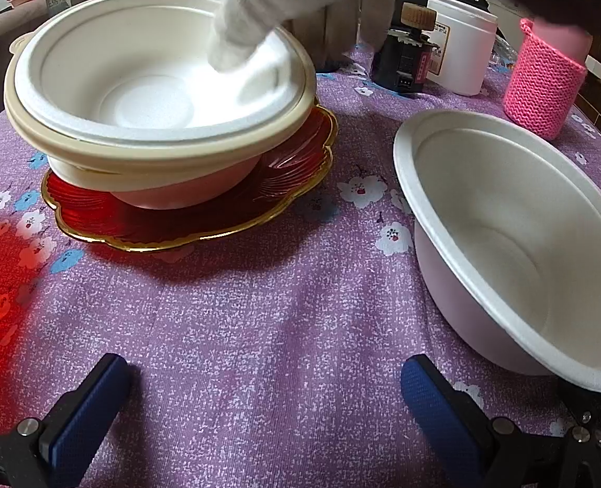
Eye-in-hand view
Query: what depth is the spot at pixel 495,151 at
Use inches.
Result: 6 inches.
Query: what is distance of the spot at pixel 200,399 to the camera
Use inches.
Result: 4 inches.
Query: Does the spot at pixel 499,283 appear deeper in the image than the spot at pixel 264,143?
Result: Yes.
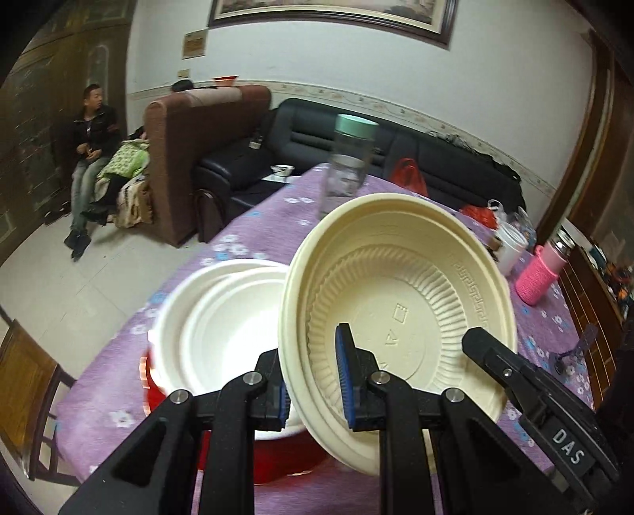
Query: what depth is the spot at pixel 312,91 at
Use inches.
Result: 56 inches.
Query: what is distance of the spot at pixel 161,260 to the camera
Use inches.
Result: 50 inches.
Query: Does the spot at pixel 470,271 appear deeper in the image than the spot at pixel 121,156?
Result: No.
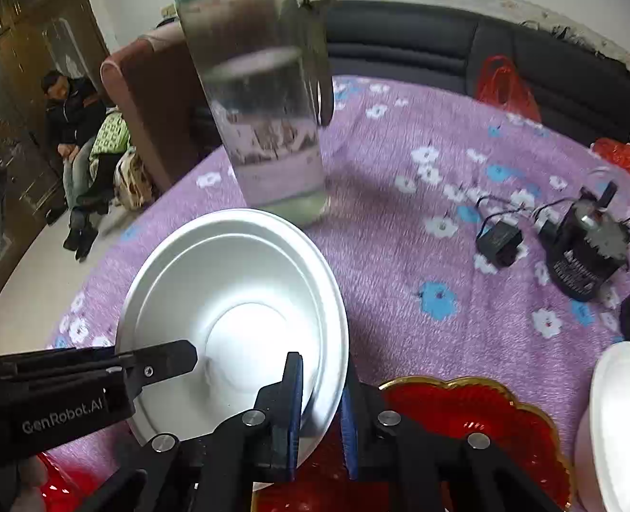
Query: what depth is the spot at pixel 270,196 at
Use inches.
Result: 8 inches.
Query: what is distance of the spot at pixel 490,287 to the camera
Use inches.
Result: 7 inches.
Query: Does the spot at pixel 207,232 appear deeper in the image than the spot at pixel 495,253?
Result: No.
